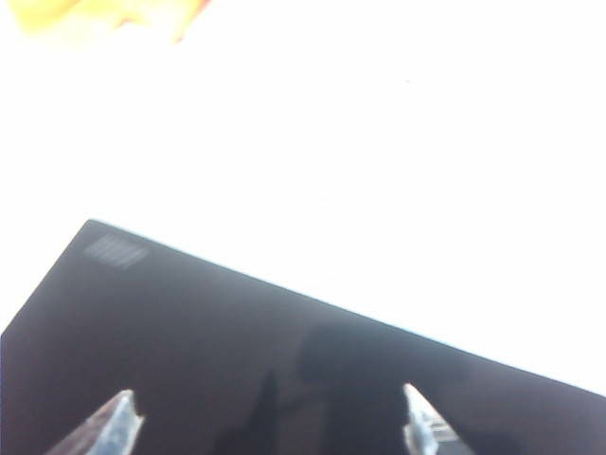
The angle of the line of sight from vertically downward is 29°.
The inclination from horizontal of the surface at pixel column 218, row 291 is 1°.
